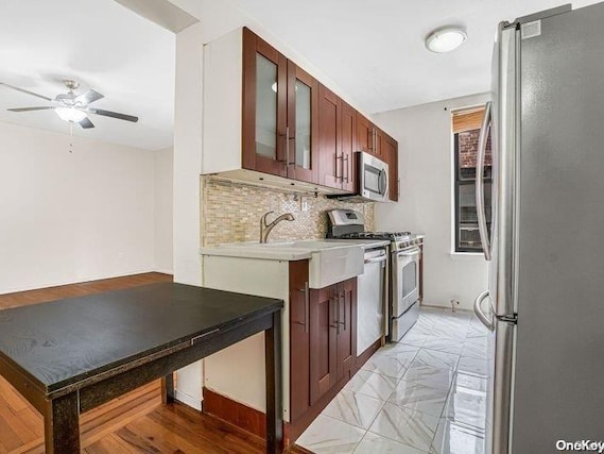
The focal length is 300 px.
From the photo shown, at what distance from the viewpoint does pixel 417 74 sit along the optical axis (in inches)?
118

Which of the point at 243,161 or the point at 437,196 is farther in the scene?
the point at 437,196

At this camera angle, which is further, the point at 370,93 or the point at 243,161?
the point at 370,93

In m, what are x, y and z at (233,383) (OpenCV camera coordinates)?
(-0.37, 0.83, 1.62)

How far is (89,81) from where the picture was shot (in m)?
3.28

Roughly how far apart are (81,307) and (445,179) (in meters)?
3.69

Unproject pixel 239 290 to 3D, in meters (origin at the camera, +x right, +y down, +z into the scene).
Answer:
(-0.33, 0.34, 1.61)

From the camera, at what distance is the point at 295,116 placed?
1.96 m

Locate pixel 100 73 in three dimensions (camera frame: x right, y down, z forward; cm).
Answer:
(-206, -156, 312)

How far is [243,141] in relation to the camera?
1.57 m

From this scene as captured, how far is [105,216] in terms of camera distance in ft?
18.7

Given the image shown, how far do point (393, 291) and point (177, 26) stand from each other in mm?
2452

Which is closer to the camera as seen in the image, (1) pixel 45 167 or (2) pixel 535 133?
(2) pixel 535 133

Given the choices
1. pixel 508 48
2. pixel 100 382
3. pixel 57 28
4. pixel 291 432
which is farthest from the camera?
pixel 57 28

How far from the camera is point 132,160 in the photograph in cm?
606

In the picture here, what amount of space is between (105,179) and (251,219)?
16.0 feet

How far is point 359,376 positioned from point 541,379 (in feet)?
4.66

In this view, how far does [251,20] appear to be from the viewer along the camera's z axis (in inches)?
83.7

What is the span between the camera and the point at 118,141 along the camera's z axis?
570 cm

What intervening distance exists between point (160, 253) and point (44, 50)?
14.0 ft

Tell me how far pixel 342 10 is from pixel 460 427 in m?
2.64

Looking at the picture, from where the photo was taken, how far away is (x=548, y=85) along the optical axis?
33.6 inches

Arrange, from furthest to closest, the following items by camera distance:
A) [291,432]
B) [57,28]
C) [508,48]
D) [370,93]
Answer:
[370,93] → [57,28] → [291,432] → [508,48]
